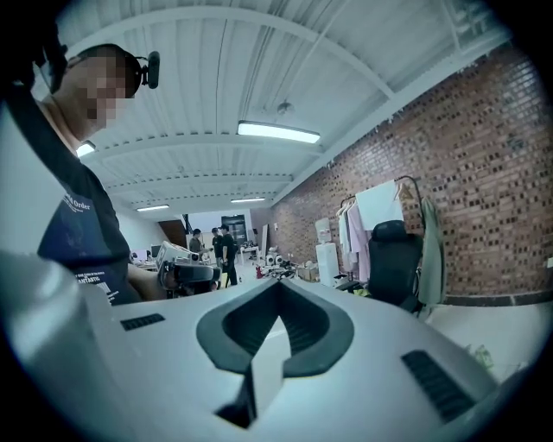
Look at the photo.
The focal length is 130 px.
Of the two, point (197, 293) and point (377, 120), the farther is point (377, 120).
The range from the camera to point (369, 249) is 1.1 metres.
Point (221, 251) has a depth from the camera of 3.0 metres.
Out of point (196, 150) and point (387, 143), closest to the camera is point (387, 143).
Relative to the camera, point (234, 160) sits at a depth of 2.7 metres.
